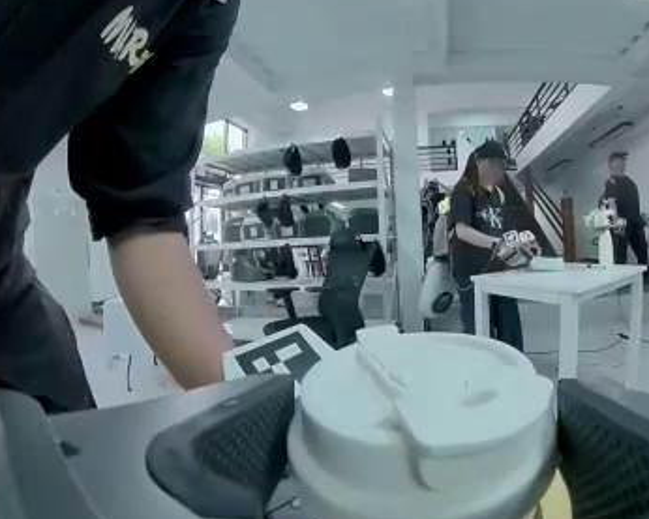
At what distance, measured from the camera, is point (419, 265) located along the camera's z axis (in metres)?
2.698

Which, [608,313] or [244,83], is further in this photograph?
[244,83]

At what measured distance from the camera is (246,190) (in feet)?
9.876

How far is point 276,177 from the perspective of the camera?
284.1 cm

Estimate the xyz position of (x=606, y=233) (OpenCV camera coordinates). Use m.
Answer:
(1.427, -0.122, 0.987)

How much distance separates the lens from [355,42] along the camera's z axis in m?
2.437

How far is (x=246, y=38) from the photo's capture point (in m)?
2.426

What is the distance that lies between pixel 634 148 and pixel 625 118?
509 mm

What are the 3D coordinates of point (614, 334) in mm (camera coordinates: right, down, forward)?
(2540, 767, 1671)

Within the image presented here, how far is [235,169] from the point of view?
3280mm

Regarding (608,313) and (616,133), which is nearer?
(608,313)

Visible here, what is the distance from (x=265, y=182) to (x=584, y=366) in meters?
3.231

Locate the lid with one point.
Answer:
(424, 411)

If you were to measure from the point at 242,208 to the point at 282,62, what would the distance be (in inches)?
65.40

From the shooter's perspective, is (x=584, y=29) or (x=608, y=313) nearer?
(x=584, y=29)

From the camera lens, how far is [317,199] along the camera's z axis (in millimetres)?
2851

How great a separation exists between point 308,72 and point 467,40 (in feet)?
6.006

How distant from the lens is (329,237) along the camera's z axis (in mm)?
2525
